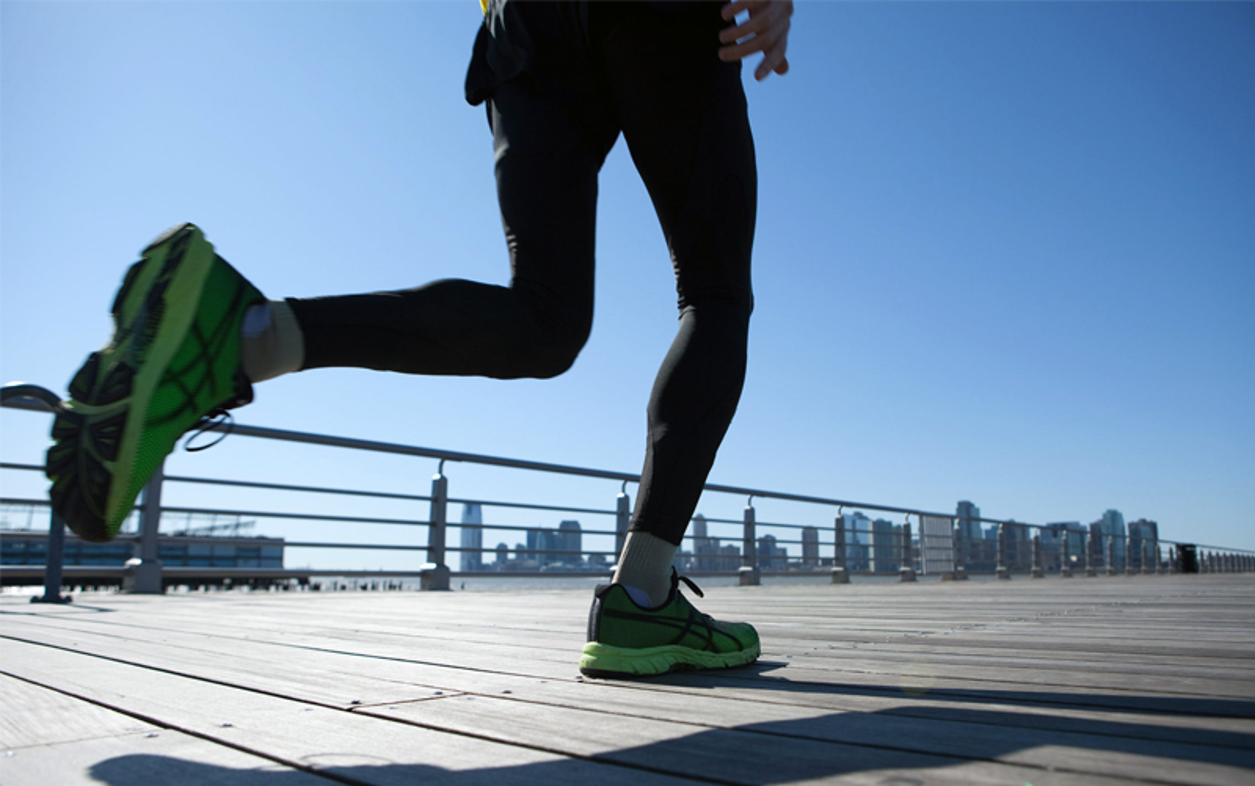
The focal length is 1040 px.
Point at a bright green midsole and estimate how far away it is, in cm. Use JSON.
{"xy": [159, 364], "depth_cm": 92.5}
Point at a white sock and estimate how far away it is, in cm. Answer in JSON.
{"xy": [270, 341], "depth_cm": 98.5}
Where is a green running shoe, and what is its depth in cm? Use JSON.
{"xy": [149, 378], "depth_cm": 92.2}
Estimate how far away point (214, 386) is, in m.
0.967
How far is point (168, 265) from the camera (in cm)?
95.4
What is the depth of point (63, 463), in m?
0.910
